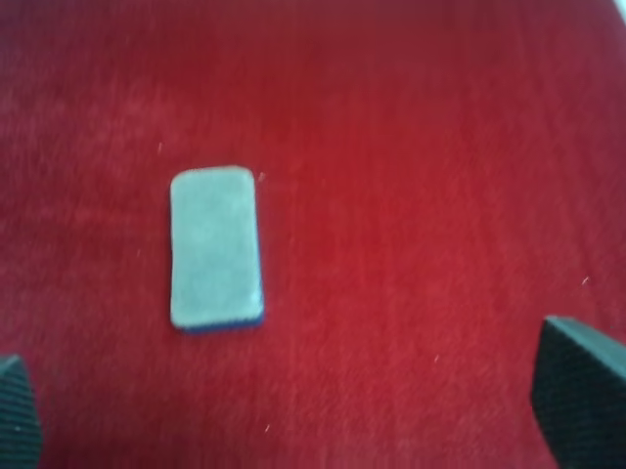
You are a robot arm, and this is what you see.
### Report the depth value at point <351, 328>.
About 0.377 meters from the camera.

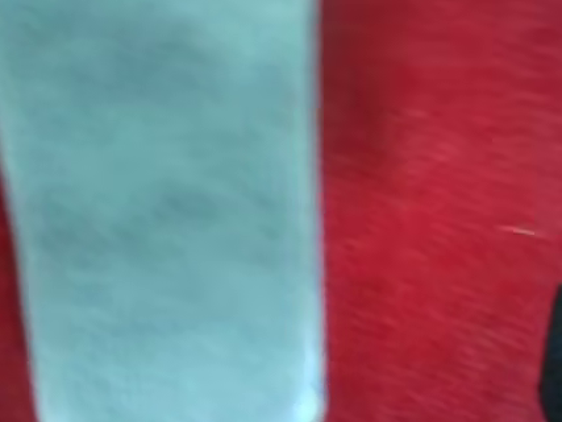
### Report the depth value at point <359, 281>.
About 0.175 meters from the camera.

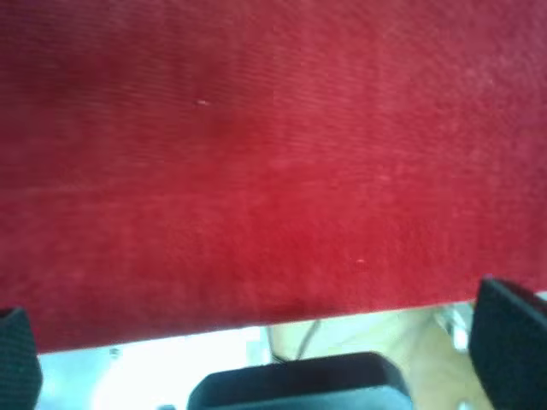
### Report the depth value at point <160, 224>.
About 0.246 meters from the camera.

